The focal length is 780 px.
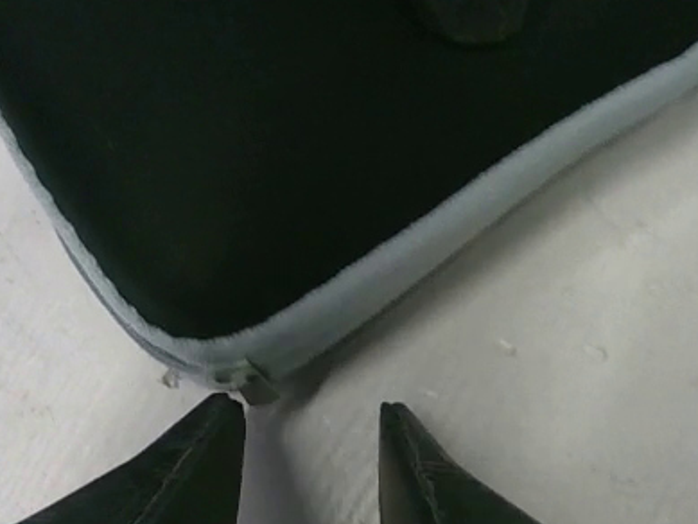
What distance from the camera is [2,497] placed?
0.524ft

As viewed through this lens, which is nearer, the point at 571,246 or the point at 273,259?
the point at 273,259

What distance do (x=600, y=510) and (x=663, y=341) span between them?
1.37 inches

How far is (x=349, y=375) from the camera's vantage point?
157 mm

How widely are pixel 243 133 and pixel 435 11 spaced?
0.033m

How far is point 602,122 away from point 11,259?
0.435 feet

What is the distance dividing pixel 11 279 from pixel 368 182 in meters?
0.102

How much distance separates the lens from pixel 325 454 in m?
0.152

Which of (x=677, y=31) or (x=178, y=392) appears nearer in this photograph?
(x=677, y=31)

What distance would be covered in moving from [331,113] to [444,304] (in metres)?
0.057

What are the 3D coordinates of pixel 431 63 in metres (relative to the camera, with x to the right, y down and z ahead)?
(0.012, -0.030, 0.121)

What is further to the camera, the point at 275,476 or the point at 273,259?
the point at 275,476

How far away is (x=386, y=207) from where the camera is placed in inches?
4.75

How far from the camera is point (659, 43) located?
5.20 inches

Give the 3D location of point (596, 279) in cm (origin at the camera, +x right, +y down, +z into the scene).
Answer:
(4.9, 0.4, 15.6)

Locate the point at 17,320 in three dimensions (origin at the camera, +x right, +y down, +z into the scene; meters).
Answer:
(-0.076, 0.013, 0.175)

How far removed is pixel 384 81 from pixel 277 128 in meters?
0.018

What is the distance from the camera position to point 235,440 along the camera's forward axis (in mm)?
133

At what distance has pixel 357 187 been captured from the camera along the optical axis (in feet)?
0.388

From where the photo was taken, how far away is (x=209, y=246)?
0.372 feet

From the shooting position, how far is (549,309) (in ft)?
0.510
